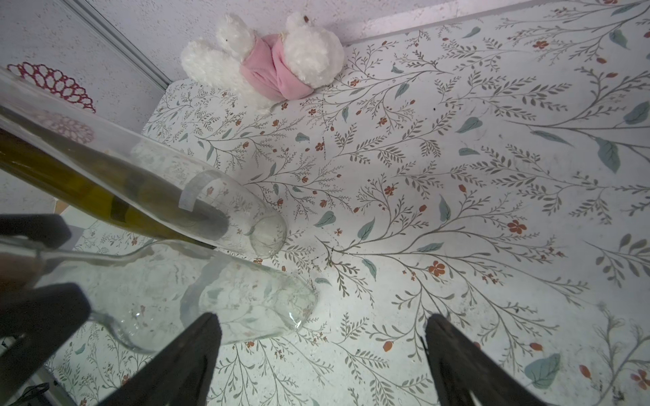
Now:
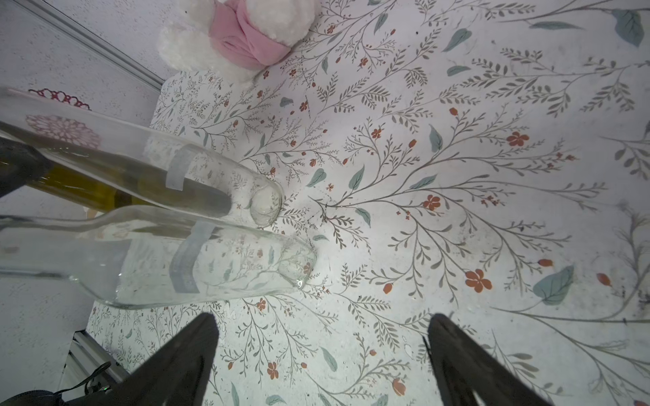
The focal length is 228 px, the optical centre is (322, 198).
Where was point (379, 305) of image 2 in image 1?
[377, 362]
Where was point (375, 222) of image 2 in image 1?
[381, 276]
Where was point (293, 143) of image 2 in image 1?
[304, 179]
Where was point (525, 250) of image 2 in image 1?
[519, 331]
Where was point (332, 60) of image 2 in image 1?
[353, 111]
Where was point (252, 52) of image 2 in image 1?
[278, 86]
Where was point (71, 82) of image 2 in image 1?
[72, 63]
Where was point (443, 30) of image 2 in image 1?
[458, 113]
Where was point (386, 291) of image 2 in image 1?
[386, 349]
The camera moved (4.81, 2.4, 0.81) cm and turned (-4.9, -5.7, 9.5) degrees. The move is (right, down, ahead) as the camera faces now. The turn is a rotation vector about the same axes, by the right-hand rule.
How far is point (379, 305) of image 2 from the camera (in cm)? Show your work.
Same point in image 1: (377, 362)
Lens distortion: small, but non-square pixels can throw off triangulation
Depth by eye ~ 23.9 cm
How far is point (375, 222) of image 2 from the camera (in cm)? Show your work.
Same point in image 1: (381, 276)
Lens distortion: small
With the camera's turn undone = (381, 276) rotated by (4.9, 5.7, -9.5) degrees = (415, 244)
Disparity in x = 415 - 375 = 40 px
Pixels from centre = 415 - 322 = 93 px
Depth = (focal length * move right - pixels from centre * move ahead) / disparity = (228 * 4.81 - 93 * 0.81) / 40 = (1096.68 - 75.33) / 40 = 1021.35 / 40 = 25.5 cm
